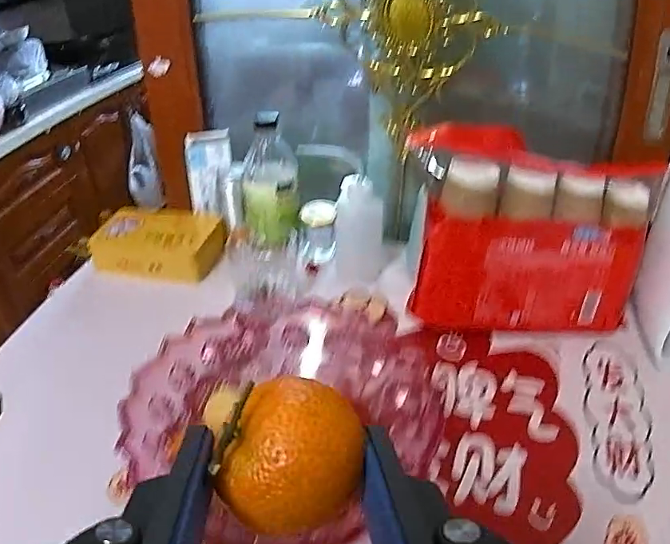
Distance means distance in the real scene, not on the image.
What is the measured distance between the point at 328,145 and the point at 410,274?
0.734 ft

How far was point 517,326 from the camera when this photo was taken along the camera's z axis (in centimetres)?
55.3

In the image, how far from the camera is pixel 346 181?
0.675 meters

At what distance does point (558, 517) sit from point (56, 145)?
166.9 centimetres

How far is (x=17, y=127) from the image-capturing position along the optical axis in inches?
49.05

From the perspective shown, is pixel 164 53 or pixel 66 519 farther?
pixel 164 53

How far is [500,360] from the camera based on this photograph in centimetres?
53.0

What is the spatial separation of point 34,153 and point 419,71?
1.279 meters

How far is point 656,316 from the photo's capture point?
509 millimetres

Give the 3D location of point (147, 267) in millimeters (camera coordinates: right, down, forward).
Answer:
(-258, -8, 639)

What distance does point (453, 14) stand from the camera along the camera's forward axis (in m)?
0.548

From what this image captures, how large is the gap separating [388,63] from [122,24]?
1643 mm

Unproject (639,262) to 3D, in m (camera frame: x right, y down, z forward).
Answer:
(0.373, -0.018, 0.514)

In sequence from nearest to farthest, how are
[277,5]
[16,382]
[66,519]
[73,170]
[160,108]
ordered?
[66,519] → [16,382] → [277,5] → [160,108] → [73,170]

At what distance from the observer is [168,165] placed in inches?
29.26

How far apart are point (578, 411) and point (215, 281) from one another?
480mm

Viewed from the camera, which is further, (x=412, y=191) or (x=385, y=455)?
(x=412, y=191)

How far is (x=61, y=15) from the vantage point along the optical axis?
1.816 meters

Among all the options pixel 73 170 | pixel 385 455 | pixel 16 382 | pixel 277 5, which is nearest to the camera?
pixel 385 455

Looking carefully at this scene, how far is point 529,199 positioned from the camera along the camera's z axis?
1.582ft

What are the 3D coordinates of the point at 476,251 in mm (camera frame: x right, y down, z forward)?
(150, -23, 502)

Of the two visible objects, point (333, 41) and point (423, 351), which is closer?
point (423, 351)

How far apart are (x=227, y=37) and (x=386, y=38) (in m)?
0.227
